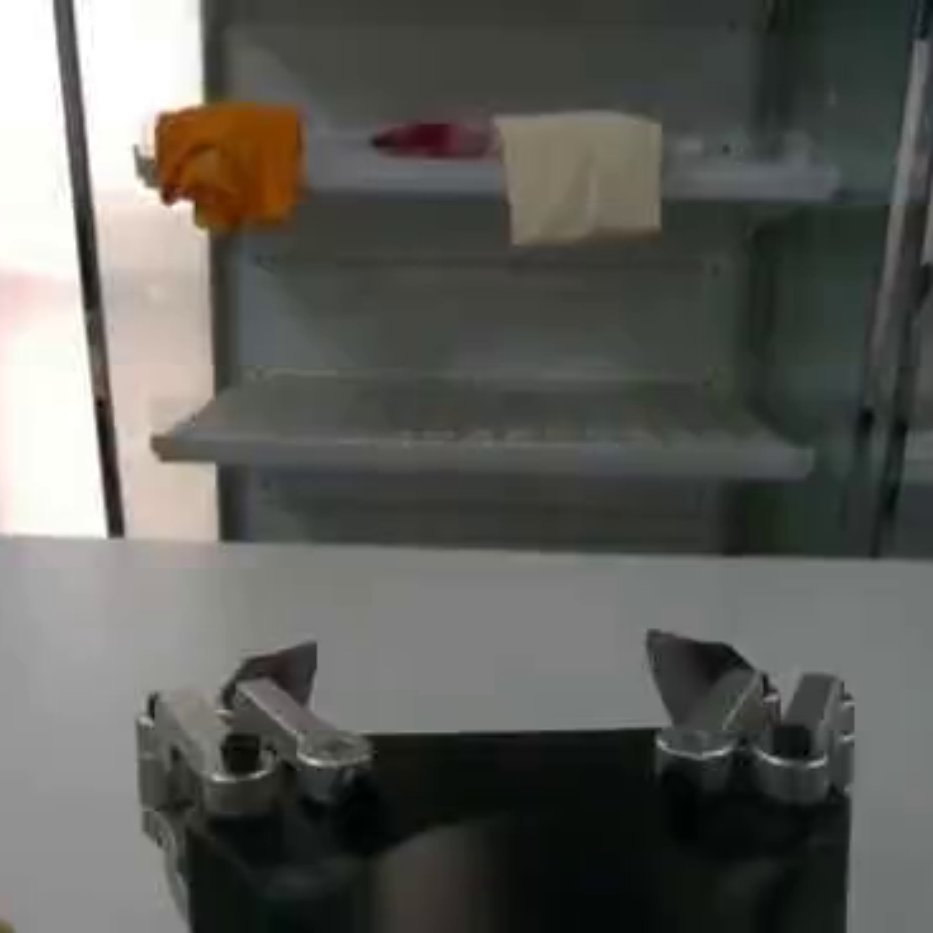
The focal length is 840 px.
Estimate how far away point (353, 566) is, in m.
0.58
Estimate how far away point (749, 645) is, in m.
0.48
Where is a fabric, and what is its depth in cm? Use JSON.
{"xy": [579, 155], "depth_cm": 104.4}
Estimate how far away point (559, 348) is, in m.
1.49
